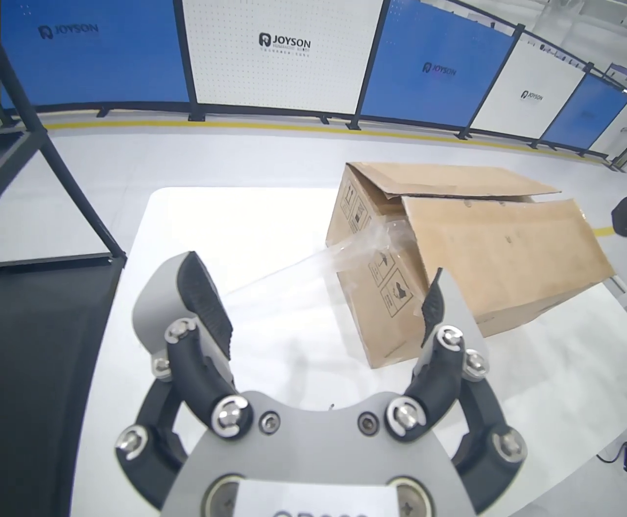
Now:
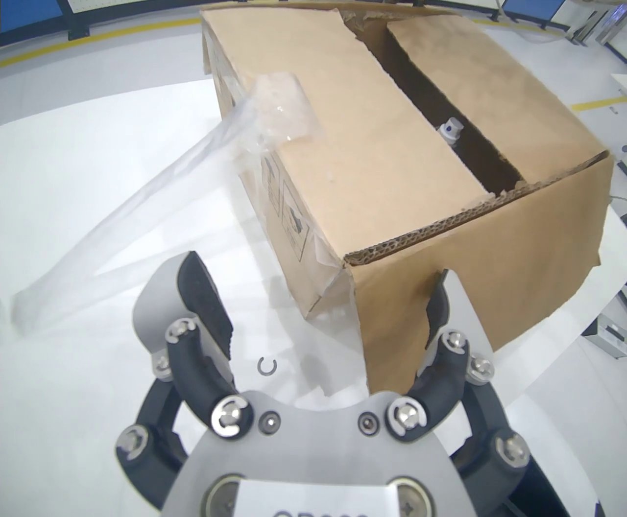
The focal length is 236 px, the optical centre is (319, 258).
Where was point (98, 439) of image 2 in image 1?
[197, 439]
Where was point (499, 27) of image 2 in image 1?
[538, 153]
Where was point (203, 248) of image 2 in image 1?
[298, 306]
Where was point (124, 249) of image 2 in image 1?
[244, 294]
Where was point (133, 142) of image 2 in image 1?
[260, 220]
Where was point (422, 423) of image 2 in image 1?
on the gripper
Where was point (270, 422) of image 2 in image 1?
on the gripper
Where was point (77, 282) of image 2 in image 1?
hidden
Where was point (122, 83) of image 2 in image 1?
[221, 161]
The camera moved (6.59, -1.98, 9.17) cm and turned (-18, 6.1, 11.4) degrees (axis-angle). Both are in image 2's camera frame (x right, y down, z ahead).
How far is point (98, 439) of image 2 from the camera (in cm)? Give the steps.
In image 1: (197, 439)
Lens distortion: too large to triangulate
Depth ≈ 18.1 cm
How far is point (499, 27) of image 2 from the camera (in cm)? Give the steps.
In image 1: (538, 153)
Lens distortion: too large to triangulate
Depth ≈ 264.7 cm
